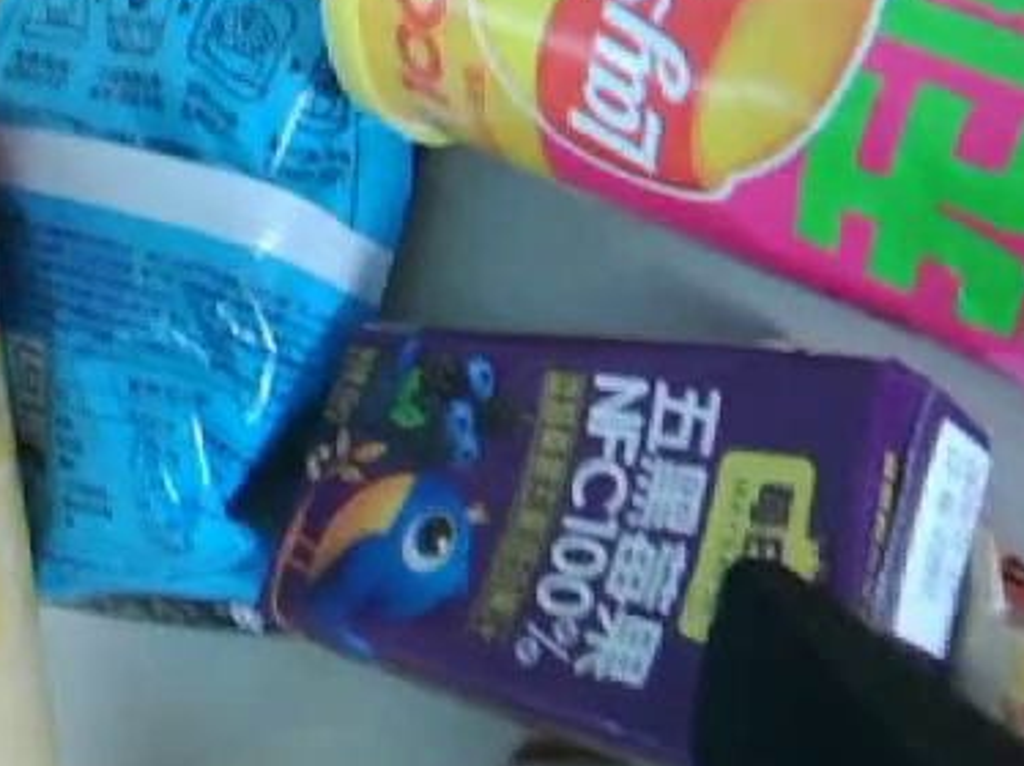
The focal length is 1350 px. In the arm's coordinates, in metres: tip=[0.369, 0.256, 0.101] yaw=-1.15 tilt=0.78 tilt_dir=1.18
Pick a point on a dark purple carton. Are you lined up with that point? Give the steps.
Dark purple carton: at (639, 521)
Where the gripper would land if lowered vertically: (551, 627)
Gap right in the picture ~ 0.010 m
Gap up in the picture ~ 0.013 m
Picture right, in the arm's axes = (cos(yaw), sin(yaw)) = (cos(-1.15), sin(-1.15)) = (0.408, -0.913)
Picture up, in the arm's axes = (-sin(yaw), cos(yaw)) = (0.913, 0.408)
Move = gap right * picture right + gap up * picture up = 0.010 * (0.408, -0.913) + 0.013 * (0.913, 0.408) = (0.016, -0.004) m
Goal = tip + move = (0.369, 0.256) + (0.016, -0.004) = (0.385, 0.252) m
Length of the move = sqrt(0.016**2 + (-0.004)**2) = 0.016 m
Lined up (within 0.02 m)? 0.016 < 0.02, so yes
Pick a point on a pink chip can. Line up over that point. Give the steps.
Pink chip can: at (885, 56)
Where the gripper would land if lowered vertically: (551, 627)
Gap right in the picture ~ 0.043 m
Gap up in the picture ~ 0.059 m
Picture right, in the arm's axes = (cos(yaw), sin(yaw)) = (cos(-1.15), sin(-1.15)) = (0.408, -0.913)
Picture up, in the arm's axes = (-sin(yaw), cos(yaw)) = (0.913, 0.408)
Move = gap right * picture right + gap up * picture up = 0.043 * (0.408, -0.913) + 0.059 * (0.913, 0.408) = (0.071, -0.015) m
Goal = tip + move = (0.369, 0.256) + (0.071, -0.015) = (0.440, 0.241) m
Length of the move = sqrt(0.071**2 + (-0.015)**2) = 0.073 m
Lined up to begin with (within 0.02 m)? 0.073 >= 0.02, so no
